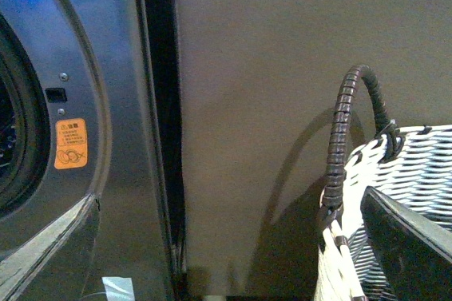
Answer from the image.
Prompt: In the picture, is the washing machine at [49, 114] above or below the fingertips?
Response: above

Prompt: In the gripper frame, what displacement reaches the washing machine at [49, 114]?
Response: left 0.153 m, then down 0.076 m, then forward 0.198 m

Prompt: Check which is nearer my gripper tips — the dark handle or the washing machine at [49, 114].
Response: dark handle

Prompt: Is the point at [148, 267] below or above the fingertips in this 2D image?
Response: below

